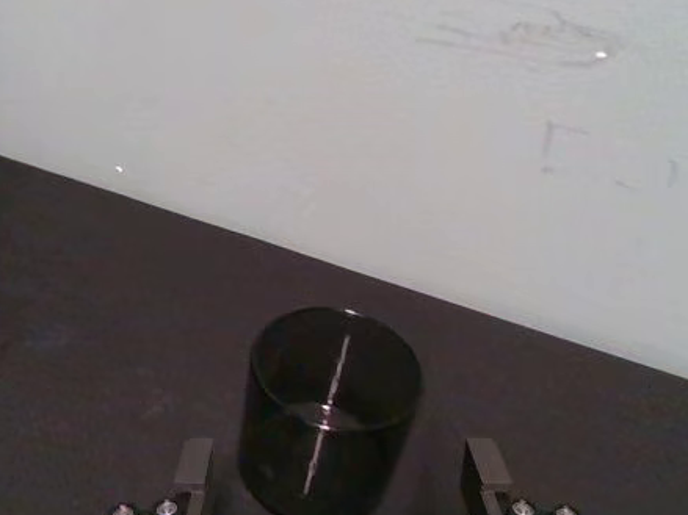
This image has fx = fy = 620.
<question>Camera-to-table near 49,357 range?</question>
<answer>29.2 cm</answer>
<question>Find the distance between the point at 232,262 and the camera.</question>
<answer>39.1 cm</answer>
<question>For my depth test, please say which of the point at 83,323 and the point at 163,39 is the farther object.</question>
<answer>the point at 163,39</answer>
<question>Less than 20 cm from the camera: is that where the point at 563,182 is? Yes or no?</question>
<answer>no</answer>
<question>Estimate, in the real 3D scene, the distance from the table near 49,357 to the point at 563,182.</question>
<answer>28.7 cm</answer>
